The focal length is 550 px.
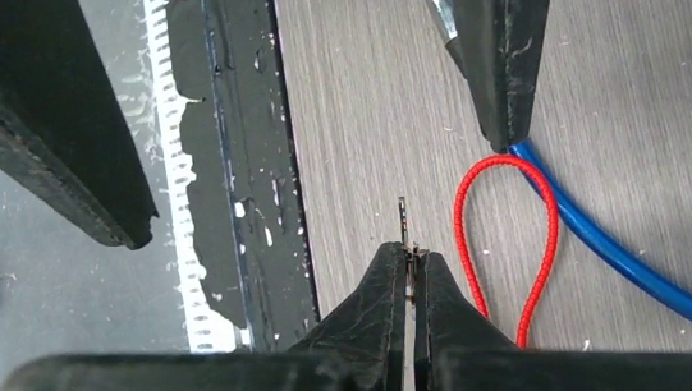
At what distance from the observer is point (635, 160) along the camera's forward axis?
273mm

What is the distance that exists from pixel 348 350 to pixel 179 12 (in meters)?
0.435

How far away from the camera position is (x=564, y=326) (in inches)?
11.57

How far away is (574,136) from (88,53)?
0.253 meters

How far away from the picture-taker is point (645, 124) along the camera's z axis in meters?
0.270

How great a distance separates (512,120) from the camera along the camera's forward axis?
90 mm

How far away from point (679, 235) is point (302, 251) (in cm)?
24.2

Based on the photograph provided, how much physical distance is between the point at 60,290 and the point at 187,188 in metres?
0.194

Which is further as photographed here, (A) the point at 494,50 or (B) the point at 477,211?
(B) the point at 477,211

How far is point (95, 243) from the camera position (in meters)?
0.524

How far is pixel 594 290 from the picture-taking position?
0.285m

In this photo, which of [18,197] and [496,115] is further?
[18,197]

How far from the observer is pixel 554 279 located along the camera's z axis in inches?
11.71

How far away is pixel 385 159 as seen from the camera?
1.179ft

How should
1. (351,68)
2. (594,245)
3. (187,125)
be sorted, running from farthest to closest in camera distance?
1. (187,125)
2. (351,68)
3. (594,245)

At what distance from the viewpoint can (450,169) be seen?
1.094ft

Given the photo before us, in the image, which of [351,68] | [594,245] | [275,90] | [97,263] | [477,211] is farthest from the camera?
[97,263]

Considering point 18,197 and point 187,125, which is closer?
point 187,125

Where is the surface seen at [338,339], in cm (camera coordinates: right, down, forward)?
(-0.1, 2.2, 8.6)

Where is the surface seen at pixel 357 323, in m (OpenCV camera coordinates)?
(0.002, 0.021, 0.092)

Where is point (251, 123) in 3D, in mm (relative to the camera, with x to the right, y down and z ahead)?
(-68, -53, 422)

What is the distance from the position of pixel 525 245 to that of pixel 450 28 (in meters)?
0.131

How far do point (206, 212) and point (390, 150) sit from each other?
16.7 centimetres
